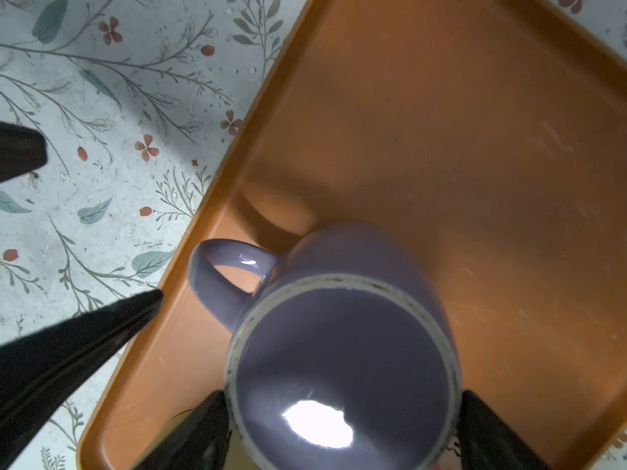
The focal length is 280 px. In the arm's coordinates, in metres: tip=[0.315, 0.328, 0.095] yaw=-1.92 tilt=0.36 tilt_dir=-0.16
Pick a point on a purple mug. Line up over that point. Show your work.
Purple mug: at (342, 379)
Spot straight below the gripper: (340, 406)
Error right in the picture ≈ 0.001 m
Error up in the picture ≈ 0.012 m
Picture right, in the arm's axes = (cos(yaw), sin(yaw)) = (cos(-1.92), sin(-1.92)) = (-0.342, -0.940)
Picture up, in the arm's axes = (-sin(yaw), cos(yaw)) = (0.940, -0.342)
Move = error right · picture right + error up · picture up = 0.001 · (-0.342, -0.940) + 0.012 · (0.940, -0.342) = (0.011, -0.005) m
Target = tip + move = (0.315, 0.328) + (0.011, -0.005) = (0.326, 0.323) m
Distance to move = √(0.011² + (-0.005)²) = 0.012 m
Lined up before the move (within 0.02 m)? 0.012 < 0.02, so yes
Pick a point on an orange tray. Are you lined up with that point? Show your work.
Orange tray: at (454, 122)
Spot straight below the gripper: (340, 406)
Error right in the picture ≈ 0.057 m
Error up in the picture ≈ 0.106 m
Picture right, in the arm's axes = (cos(yaw), sin(yaw)) = (cos(-1.92), sin(-1.92)) = (-0.342, -0.940)
Picture up, in the arm's axes = (-sin(yaw), cos(yaw)) = (0.940, -0.342)
Move = error right · picture right + error up · picture up = 0.057 · (-0.342, -0.940) + 0.106 · (0.940, -0.342) = (0.080, -0.090) m
Target = tip + move = (0.315, 0.328) + (0.080, -0.090) = (0.395, 0.238) m
Distance to move = √(0.080² + (-0.090)²) = 0.120 m
Lined up (within 0.02 m)? 0.120 ≥ 0.02, so no
